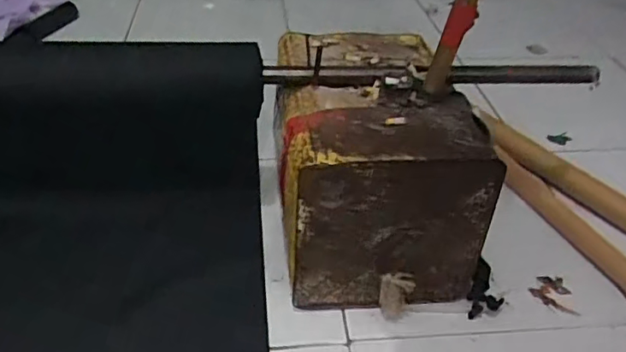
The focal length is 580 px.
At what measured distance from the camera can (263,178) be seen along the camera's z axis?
3.429ft

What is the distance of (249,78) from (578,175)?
625 mm

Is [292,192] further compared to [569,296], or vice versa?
[569,296]

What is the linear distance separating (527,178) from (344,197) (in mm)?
509

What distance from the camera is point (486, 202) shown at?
66.5 centimetres

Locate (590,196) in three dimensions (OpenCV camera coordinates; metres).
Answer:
(0.477, 0.035, 0.992)

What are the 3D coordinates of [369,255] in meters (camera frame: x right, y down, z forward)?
(0.068, 0.097, 0.698)

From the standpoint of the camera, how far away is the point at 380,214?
661mm

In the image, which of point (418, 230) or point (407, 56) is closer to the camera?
point (418, 230)

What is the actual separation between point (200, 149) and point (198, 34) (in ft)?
4.25

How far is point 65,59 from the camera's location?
0.77 meters

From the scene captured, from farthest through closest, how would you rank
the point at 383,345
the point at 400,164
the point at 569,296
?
the point at 569,296
the point at 383,345
the point at 400,164

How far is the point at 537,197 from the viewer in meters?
0.99

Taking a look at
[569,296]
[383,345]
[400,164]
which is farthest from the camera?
[569,296]

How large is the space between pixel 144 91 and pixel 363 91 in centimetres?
30.6

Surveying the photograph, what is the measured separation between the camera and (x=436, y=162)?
0.64 m

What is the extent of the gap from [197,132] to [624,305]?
0.65m

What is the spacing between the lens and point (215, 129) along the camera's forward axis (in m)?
0.83

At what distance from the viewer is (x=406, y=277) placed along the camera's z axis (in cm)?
70.9

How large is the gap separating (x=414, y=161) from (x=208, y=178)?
37.6 centimetres

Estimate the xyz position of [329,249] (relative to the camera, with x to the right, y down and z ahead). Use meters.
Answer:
(0.020, 0.088, 0.686)

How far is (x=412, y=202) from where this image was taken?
0.66m

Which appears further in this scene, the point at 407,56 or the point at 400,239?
the point at 407,56
